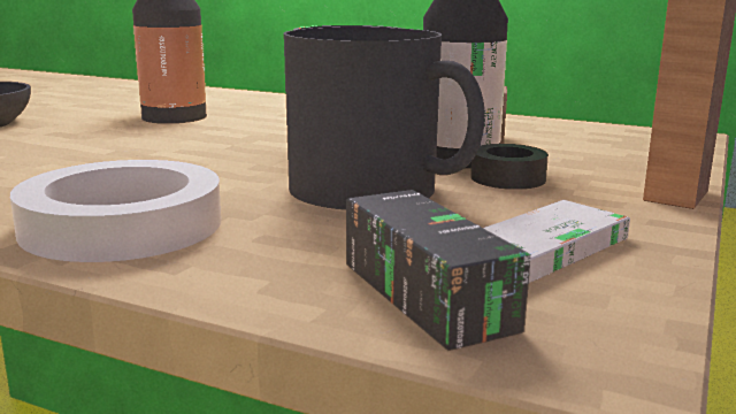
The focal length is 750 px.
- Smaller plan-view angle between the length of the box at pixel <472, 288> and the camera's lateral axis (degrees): 64
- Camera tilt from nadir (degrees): 72
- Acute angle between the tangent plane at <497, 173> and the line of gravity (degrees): 0
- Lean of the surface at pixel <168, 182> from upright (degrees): 0
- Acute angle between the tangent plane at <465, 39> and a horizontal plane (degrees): 89
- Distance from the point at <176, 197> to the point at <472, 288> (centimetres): 18.0
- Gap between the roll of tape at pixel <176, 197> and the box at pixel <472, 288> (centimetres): 8.5
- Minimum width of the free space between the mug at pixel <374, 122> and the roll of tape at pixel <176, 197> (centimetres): 5.2
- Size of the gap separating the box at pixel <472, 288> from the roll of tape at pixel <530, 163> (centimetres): 13.7
